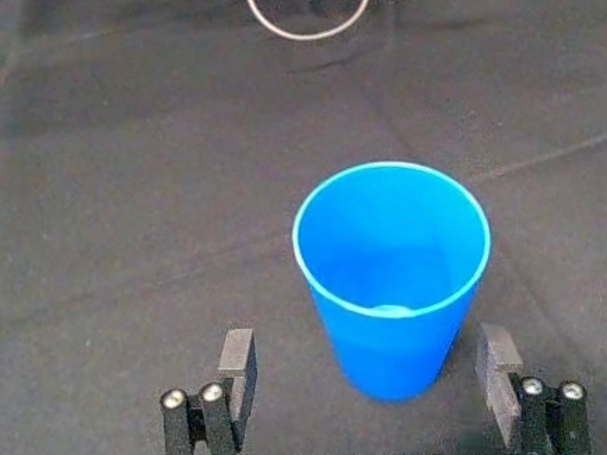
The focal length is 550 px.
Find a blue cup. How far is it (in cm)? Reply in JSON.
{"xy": [389, 235], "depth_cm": 22.1}
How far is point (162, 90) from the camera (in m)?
0.389
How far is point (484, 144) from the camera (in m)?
0.326
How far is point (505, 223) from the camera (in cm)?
28.3
